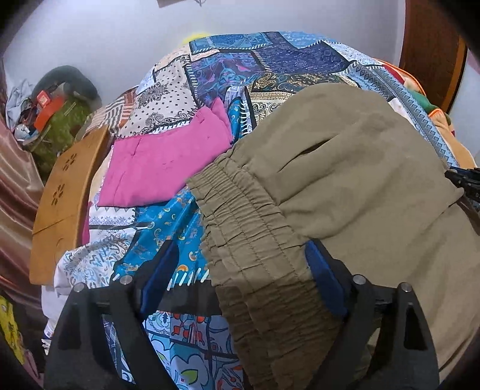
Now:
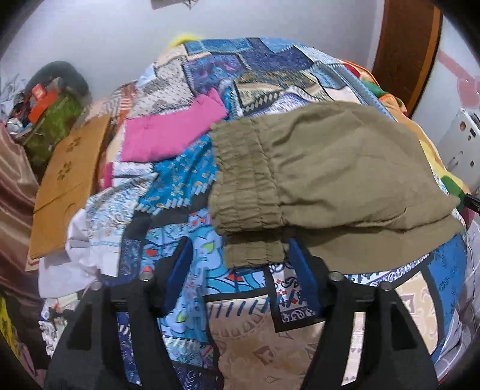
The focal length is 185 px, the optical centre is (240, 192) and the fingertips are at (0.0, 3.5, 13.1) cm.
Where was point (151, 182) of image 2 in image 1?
[130, 244]
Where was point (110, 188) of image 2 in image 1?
[84, 246]
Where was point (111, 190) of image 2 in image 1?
[85, 249]
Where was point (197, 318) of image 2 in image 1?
out of view
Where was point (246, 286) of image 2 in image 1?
out of view
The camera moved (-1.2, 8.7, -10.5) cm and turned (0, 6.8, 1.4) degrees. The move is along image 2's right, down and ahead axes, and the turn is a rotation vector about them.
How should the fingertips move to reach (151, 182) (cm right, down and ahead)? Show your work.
In image 1: (130, 244)
Lens distortion: too large to triangulate
Depth ~ 29.1 cm
Right of the camera ~ -15.3 cm
Down from the camera ~ -1.7 cm
From the fingertips = (right, down, depth) - fingertips = (-15.3, -1.7, 29.1) - (0.0, 3.5, 13.1) = (-15.3, -5.2, 16.0) cm
Between the fingers? no
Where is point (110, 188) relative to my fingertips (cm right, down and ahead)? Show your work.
In image 1: (84, 246)
Lens distortion: too large to triangulate
Depth ~ 25.8 cm
Right of the camera ~ -22.2 cm
Down from the camera ~ -0.8 cm
From the fingertips = (right, down, depth) - fingertips = (-22.2, -0.8, 25.8) - (0.0, 3.5, 13.1) = (-22.2, -4.3, 12.7) cm
Between the fingers? no
